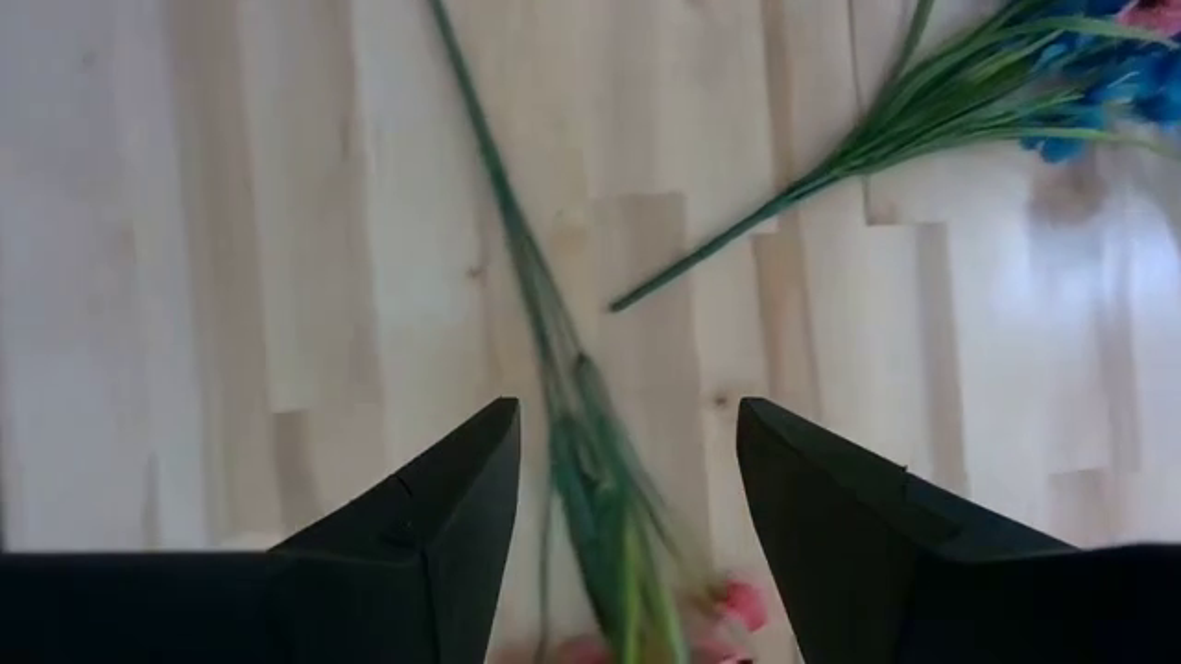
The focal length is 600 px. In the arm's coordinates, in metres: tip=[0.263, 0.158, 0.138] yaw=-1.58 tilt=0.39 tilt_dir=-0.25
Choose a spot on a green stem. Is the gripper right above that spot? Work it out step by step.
Green stem: pixel (534, 292)
Going straight down, the gripper lands at: (579, 375)
Offset right in the picture ≈ -0.019 m
Offset up in the picture ≈ 0.035 m
Picture right, in the arm's axes = (cos(yaw), sin(yaw)) = (cos(-1.58), sin(-1.58)) = (-0.009, -1.000)
Picture up, in the arm's axes = (-sin(yaw), cos(yaw)) = (1.000, -0.009)
Move = offset right × picture right + offset up × picture up = -0.019 × (-0.009, -1.000) + 0.035 × (1.000, -0.009) = (0.035, 0.019) m
Target = tip + move = (0.263, 0.158) + (0.035, 0.019) = (0.298, 0.177) m
Distance to move = √(0.035² + 0.019²) = 0.040 m
Lined up (within 0.02 m)? 0.040 ≥ 0.02, so no
